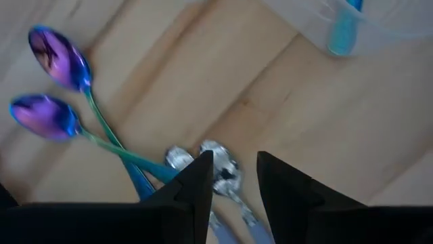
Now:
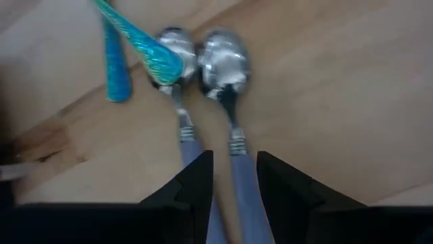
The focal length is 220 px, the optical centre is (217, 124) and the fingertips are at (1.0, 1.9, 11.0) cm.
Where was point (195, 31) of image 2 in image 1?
[193, 147]
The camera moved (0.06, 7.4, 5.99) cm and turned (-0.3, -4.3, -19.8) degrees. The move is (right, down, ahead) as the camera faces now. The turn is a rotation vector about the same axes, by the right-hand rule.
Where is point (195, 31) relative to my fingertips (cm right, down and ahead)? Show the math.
In image 1: (193, 147)
Lens distortion: small
Corrected for the turn = (193, 147) rotated by (0.3, 4.3, 19.8) degrees = (203, 139)
Disparity in y = 139 − 31 = 108 px
Pixels from centre = 139 − 124 = 15 px
Depth = (focal length × move down − pixels from centre × move ahead) / disparity = (220 × 7.4 − 15 × 5.99) / 108 = (1628 − 89.85) / 108 = 1538.15 / 108 = 14.2 cm
Right of the camera = (x − centre x) × depth / focal length = (195 − 217) × 14.2 / 220 = -1.4 cm
Down from the camera = (y − centre y) × depth / focal length = (31 − 124) × 14.2 / 220 = -6.0 cm
Offset = (right, down, depth) − fingertips = (-1.4, -6.0, 14.2) − (1.0, 1.9, 11.0) = (-2.4, -7.9, 3.2) cm
Is that point where the fingertips would close? no
